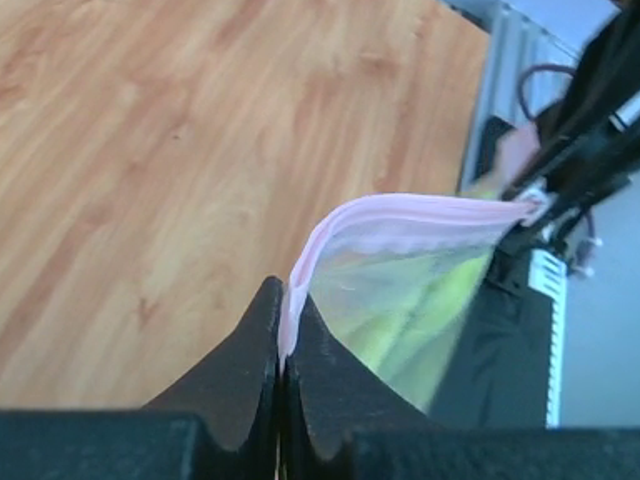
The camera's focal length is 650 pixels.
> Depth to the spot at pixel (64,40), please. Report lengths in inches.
~19.0 inches
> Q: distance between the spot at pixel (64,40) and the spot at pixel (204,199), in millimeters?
~165 millimeters
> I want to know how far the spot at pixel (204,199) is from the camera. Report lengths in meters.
~0.484 meters
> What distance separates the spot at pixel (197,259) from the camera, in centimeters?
~46.2 centimeters
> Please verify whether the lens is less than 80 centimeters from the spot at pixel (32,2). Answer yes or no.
yes
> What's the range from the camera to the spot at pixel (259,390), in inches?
~3.4 inches
